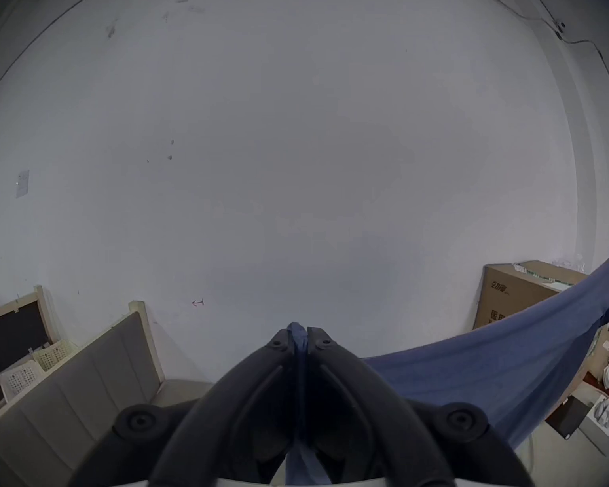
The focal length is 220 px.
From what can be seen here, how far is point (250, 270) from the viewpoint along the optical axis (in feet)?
2.512

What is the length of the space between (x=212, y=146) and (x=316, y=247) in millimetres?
508

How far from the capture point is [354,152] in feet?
2.390

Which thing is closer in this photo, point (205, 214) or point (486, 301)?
point (205, 214)

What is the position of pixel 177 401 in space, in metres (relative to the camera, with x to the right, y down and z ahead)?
(-0.501, 0.637, 0.662)

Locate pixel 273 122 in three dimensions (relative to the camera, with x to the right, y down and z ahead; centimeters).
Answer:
(-10.4, -41.7, 69.6)

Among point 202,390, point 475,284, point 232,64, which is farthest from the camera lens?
point 475,284

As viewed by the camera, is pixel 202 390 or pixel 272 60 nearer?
pixel 272 60

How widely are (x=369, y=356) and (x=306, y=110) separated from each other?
38.75 inches

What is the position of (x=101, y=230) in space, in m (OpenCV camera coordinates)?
(-0.861, -0.049, 0.699)

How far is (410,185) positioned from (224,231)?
2.263 ft

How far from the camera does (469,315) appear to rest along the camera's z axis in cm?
87.2

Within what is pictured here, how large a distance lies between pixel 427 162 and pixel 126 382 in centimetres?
137.0

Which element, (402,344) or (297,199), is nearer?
(297,199)

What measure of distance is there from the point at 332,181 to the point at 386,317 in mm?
563

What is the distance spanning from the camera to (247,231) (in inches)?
29.37

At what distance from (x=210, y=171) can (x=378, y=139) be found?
60.5cm

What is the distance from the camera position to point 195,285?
76.1 centimetres

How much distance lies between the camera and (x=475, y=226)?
2.628ft

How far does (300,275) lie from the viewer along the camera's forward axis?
30.70 inches

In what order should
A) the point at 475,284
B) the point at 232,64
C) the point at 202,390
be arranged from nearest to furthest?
the point at 232,64 < the point at 202,390 < the point at 475,284

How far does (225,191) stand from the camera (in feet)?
2.367

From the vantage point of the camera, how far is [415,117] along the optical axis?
0.717 metres
